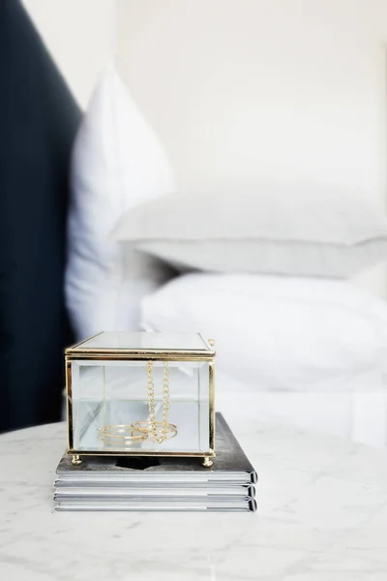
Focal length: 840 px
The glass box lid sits 66 cm from the camera.
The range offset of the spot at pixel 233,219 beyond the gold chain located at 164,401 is 38 cm.
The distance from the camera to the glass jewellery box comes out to 70 cm.
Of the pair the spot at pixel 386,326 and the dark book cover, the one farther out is the spot at pixel 386,326.
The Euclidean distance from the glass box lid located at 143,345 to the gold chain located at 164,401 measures 5 cm.
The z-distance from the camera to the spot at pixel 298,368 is 100 cm.
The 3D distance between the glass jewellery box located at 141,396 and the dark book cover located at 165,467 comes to 9 cm.
